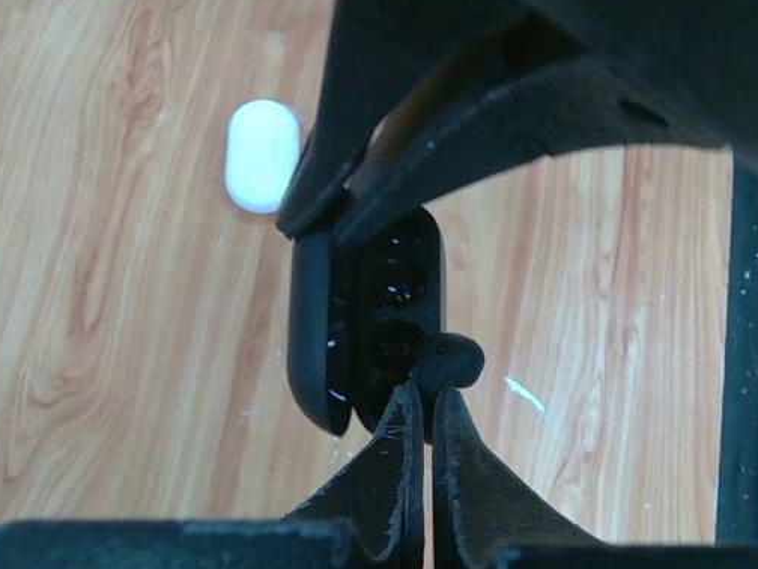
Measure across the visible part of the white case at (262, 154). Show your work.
True size ≈ 6.6 cm
Opposite edges: (262, 98), (262, 212)
Size in the image = 212 − 98 = 114 px
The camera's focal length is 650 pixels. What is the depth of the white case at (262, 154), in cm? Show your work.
Depth = focal length × true size / size in the image = 650 × 6.6 / 114 = 37.6 cm
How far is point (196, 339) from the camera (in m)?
0.359
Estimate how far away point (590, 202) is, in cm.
39.3
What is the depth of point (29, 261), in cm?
36.3
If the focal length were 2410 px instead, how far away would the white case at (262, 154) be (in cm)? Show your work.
Depth = focal length × true size / size in the image = 2410 × 6.6 / 114 = 139.5 cm
